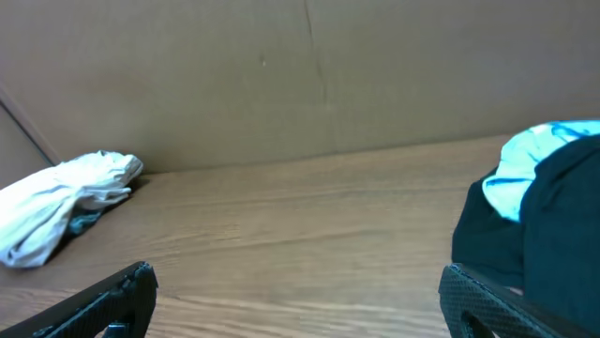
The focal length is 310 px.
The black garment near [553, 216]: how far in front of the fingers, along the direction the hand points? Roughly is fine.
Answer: around 0.19 m
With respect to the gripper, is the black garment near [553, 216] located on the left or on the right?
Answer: right
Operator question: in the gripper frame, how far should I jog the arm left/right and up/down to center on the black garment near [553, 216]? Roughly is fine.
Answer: 0.26 m right / 0.10 m down
